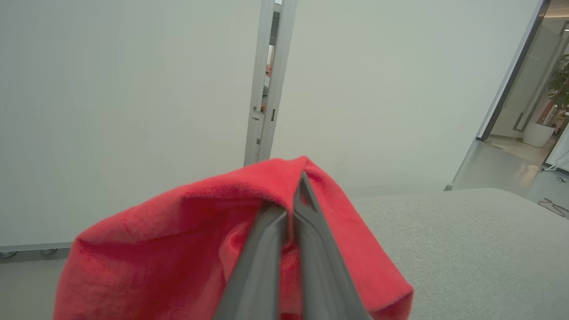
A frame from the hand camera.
> Estimate depth: pixel <79, 61>.
18.4 inches
> which of pixel <492, 145> and pixel <60, 1> does the camera see from farther away
pixel <492, 145>
> Would you say pixel <358, 65> sits under 60 inches away from the camera?
yes
> How far back from pixel <155, 50> is pixel <494, 160> along the optical axis?
82.6 inches
> Camera distance of pixel <83, 133>?
21.0 inches
> I'd like to know the distance between pixel <60, 1> and pixel <155, 50>.
7.2 inches
